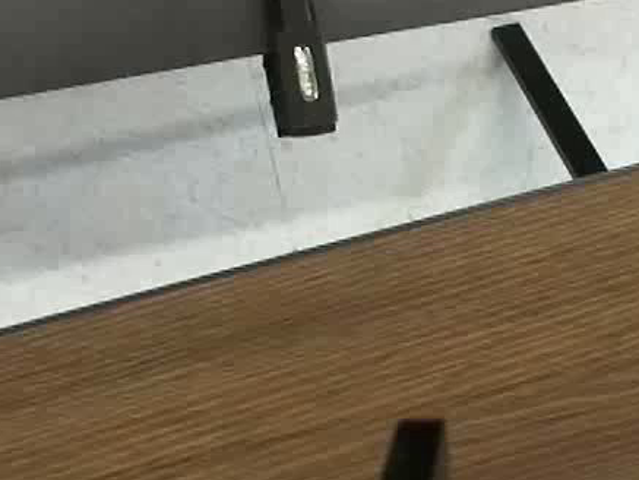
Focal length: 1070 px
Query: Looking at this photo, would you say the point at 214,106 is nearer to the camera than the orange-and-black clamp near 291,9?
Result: Nope
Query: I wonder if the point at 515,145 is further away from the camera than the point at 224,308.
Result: Yep
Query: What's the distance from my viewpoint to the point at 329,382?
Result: Roughly 43.7 cm
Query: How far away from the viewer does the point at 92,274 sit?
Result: Roughly 110.9 cm
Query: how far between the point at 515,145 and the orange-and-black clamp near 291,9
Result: Roughly 73.9 cm
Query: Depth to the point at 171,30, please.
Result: Roughly 42.5 cm
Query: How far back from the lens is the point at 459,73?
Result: Roughly 109.6 cm
